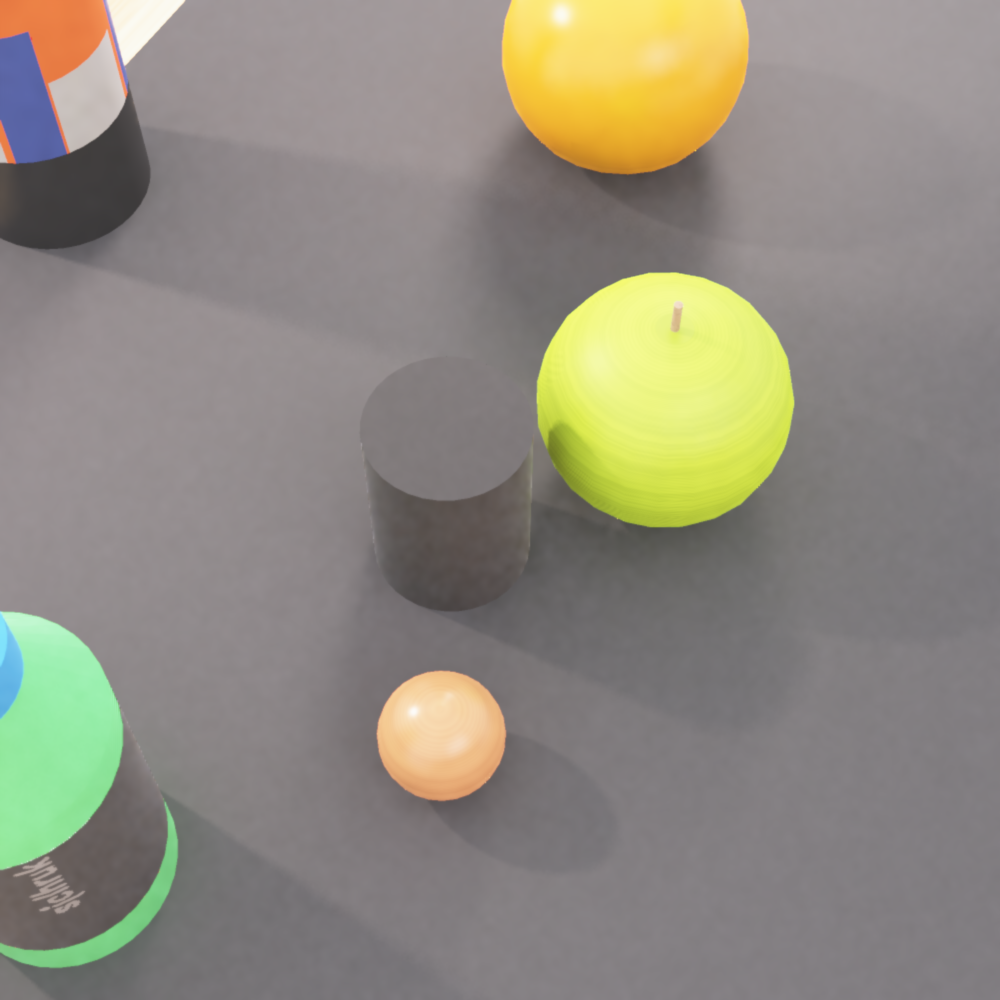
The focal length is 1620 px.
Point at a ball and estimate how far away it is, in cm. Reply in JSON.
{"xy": [441, 735], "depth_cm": 40.5}
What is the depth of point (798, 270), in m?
0.52
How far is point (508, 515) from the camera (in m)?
0.43
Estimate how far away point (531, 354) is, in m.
0.51
